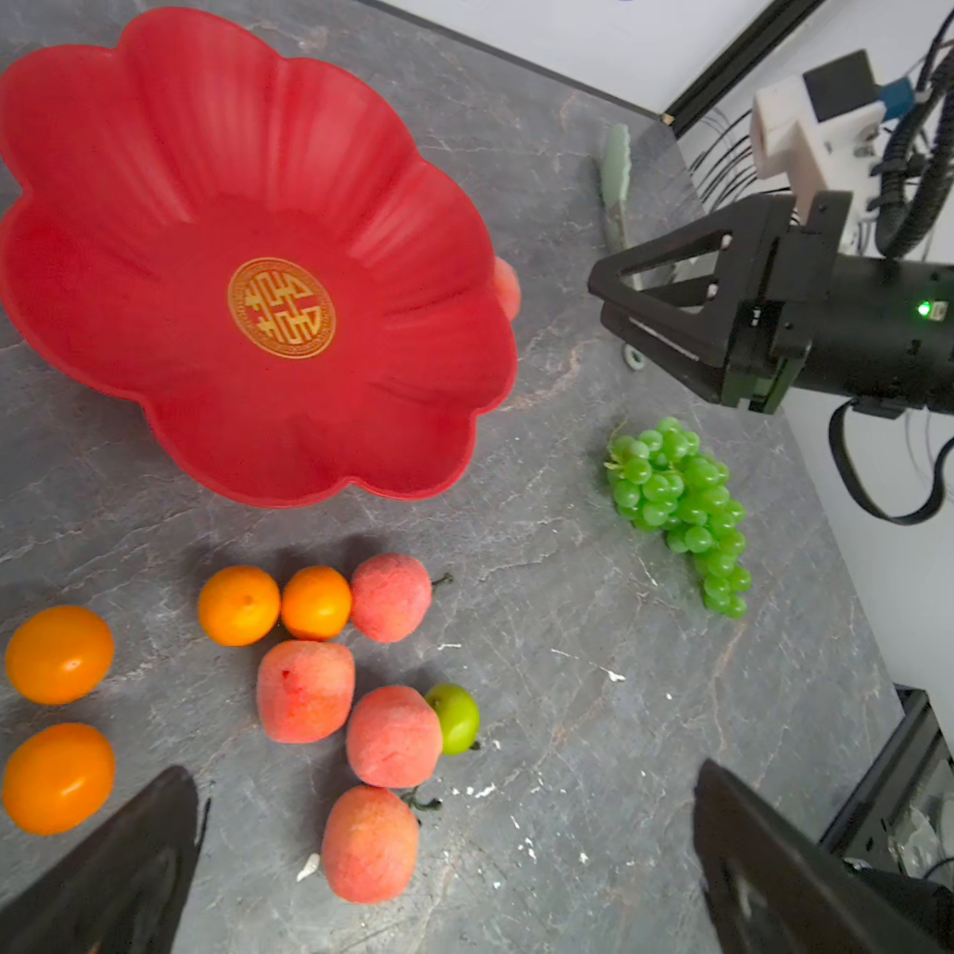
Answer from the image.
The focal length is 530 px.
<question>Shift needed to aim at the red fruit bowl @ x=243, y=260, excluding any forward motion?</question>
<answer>4.5 inches to the left, then 2.2 inches up.</answer>
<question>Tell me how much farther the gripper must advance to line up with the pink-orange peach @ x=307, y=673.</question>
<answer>4.0 inches.</answer>
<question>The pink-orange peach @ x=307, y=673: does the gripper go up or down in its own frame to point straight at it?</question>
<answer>Down.</answer>
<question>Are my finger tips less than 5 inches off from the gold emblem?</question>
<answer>No.</answer>
